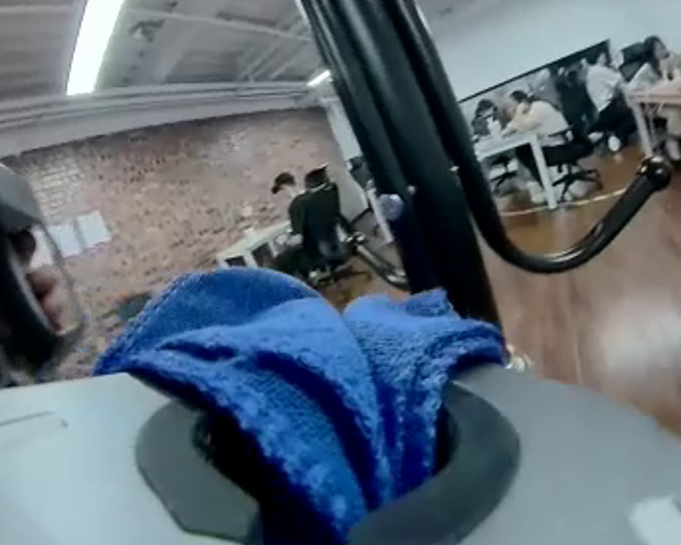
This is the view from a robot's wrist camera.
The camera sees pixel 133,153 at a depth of 273.8cm.
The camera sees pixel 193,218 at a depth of 332.2cm.
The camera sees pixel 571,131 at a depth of 228.8cm.
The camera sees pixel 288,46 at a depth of 299.5cm.
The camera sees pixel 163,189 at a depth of 303.2cm.
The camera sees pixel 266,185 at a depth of 423.1cm.
